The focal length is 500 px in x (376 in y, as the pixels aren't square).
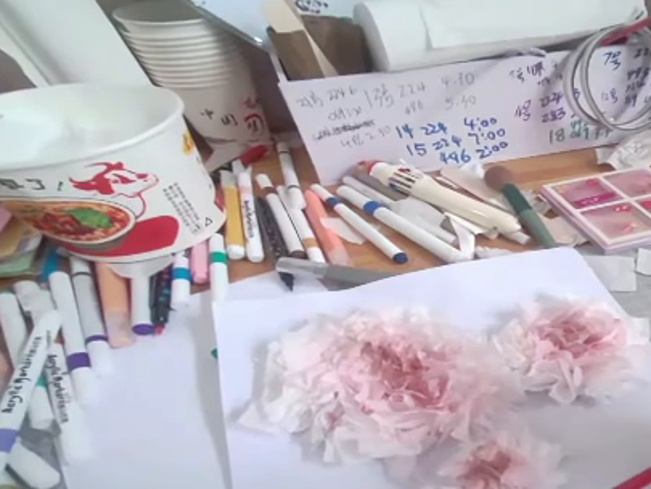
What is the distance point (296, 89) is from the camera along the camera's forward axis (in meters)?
0.381

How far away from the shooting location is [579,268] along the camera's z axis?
0.906 ft

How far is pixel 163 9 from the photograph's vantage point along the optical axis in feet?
1.538

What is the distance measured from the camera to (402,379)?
8.85 inches

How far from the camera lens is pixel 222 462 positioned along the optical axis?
22.7 centimetres

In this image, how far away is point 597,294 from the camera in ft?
0.835

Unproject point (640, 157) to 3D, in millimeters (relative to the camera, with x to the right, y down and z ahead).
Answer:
(242, -97, 363)

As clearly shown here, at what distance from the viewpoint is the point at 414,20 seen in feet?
1.122

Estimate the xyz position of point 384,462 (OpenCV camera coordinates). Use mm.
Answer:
(22, 124, 205)

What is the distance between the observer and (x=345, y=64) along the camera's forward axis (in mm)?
398

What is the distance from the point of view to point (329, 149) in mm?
410
